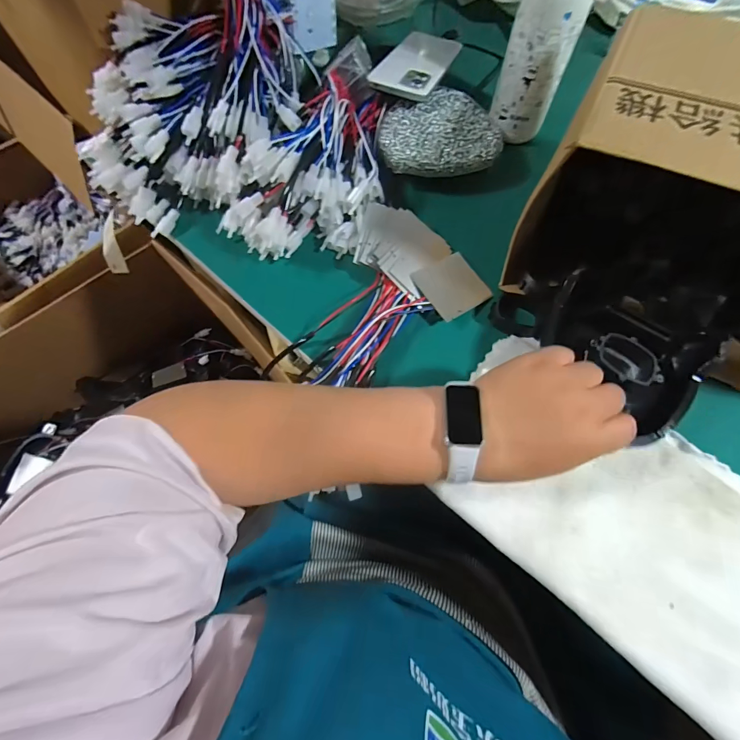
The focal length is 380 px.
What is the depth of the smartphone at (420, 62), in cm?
42.0
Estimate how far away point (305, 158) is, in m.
0.35
